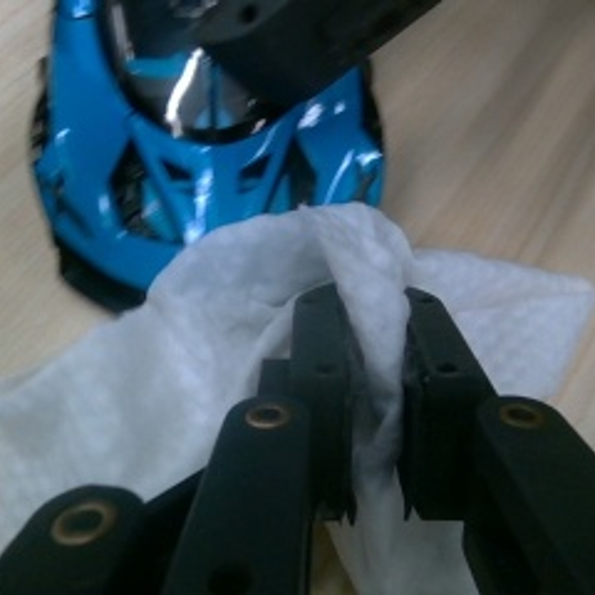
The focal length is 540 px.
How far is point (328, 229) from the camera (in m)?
0.087
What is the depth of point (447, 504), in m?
0.073
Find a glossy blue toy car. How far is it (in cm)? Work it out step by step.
Pixel: (172, 154)
Edges: (33, 154), (380, 154)
Apparent size = 380 - 33 = 347 px
Real size ~ 6.3 cm
Depth = focal length * real size / apparent size = 540 * 6.3 / 347 = 9.8 cm
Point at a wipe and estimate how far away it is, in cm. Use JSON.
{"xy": [105, 420], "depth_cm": 8.7}
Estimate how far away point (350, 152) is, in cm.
10.3
